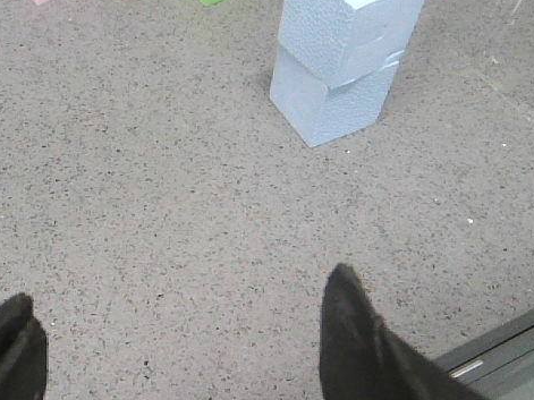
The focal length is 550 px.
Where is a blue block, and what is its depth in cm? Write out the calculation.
Position in the image: (348, 16)
Edges: (280, 26), (413, 26)
Span in the image = 413 − 280 = 133 px
Real span ≈ 8.2 cm
Distance from the camera = focal length × real span ÷ span in the image = 550 × 8.2 ÷ 133 = 33.9 cm
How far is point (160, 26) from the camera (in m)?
0.488
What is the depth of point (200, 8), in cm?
50.5
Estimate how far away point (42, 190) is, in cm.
37.9
